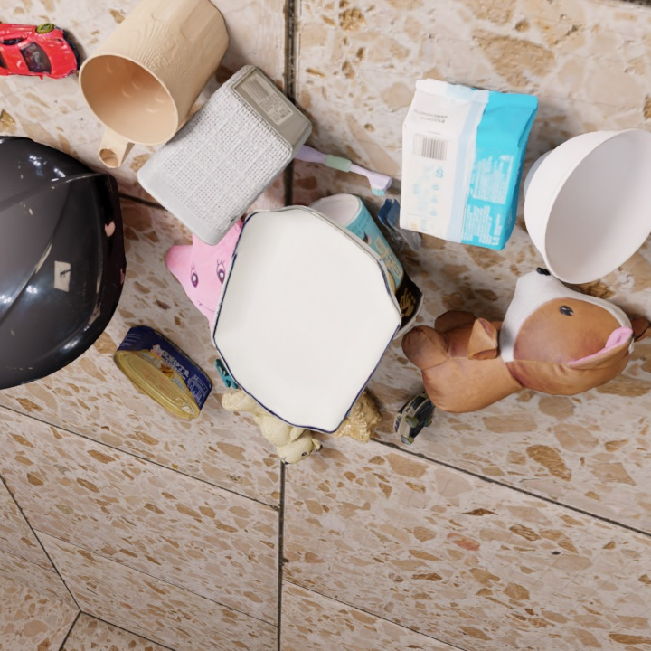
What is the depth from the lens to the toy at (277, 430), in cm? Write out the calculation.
Edges: (223, 394), (316, 451)
True span across the view ≈ 14.4 cm
Apparent span = √((316 - 223)² + (451 - 394)²) = 109 px
Focal length ≈ 830 px
Depth = focal length × true span / apparent span = 830 × 14.4 / 109 = 109.7 cm
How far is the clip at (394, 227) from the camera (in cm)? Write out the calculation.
Edges: (384, 200), (416, 250)
True span across the view ≈ 5.4 cm
Apparent span = √((416 - 384)² + (250 - 200)²) = 59 px
Depth = focal length × true span / apparent span = 830 × 5.4 / 59 = 76.0 cm
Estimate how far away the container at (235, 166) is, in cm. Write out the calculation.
Edges: (282, 92), (170, 213)
True span across the view ≈ 13.8 cm
Apparent span = √((282 - 170)² + (213 - 92)²) = 165 px
Depth = focal length × true span / apparent span = 830 × 13.8 / 165 = 69.4 cm
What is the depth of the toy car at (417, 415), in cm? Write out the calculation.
Edges: (430, 399), (397, 436)
True span across the view ≈ 5.8 cm
Apparent span = √((430 - 397)² + (436 - 399)²) = 50 px
Depth = focal length × true span / apparent span = 830 × 5.8 / 50 = 96.3 cm
